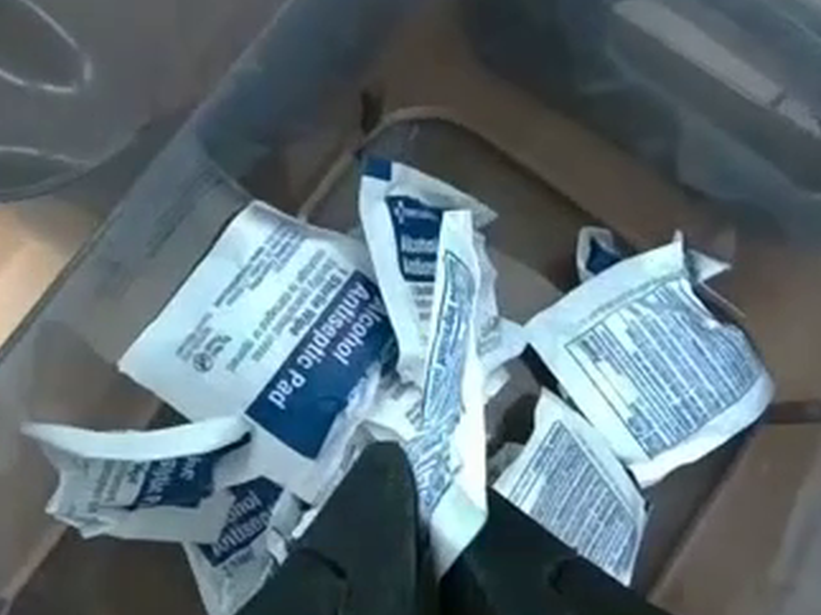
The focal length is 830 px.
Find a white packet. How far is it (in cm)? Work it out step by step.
Location: (657, 369)
Edge pixels: (596, 277), (710, 448)
Apparent span = sqrt((710 - 596)^2 + (448 - 277)^2) = 206 px
Actual span ≈ 4.8 cm
Depth = focal length * actual span / apparent span = 830 * 4.8 / 206 = 19.3 cm
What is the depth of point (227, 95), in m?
0.131
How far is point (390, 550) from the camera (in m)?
0.076
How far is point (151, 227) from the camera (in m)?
0.143
